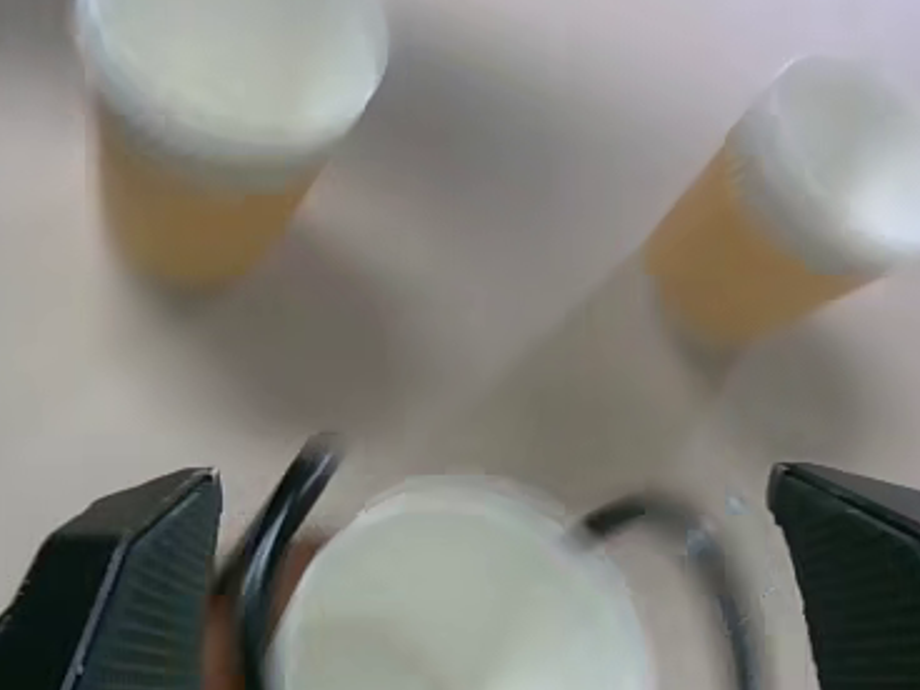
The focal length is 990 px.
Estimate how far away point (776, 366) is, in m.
0.368
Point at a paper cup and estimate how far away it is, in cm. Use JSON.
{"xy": [231, 38], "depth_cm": 27.3}
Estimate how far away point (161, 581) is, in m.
0.083
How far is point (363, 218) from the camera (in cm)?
32.9
